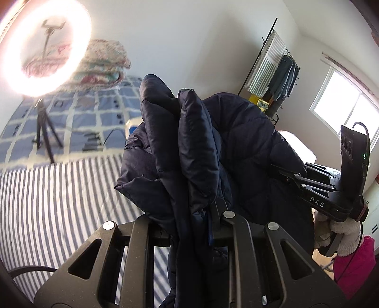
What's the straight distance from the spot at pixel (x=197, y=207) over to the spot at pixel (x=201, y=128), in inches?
2 in
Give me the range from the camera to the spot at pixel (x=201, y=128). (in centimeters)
8 cm
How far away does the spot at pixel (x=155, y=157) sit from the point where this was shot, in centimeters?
9 cm
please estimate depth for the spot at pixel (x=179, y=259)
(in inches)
3 in
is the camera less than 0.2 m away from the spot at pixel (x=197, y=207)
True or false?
true
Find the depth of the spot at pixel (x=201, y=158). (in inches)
3 in
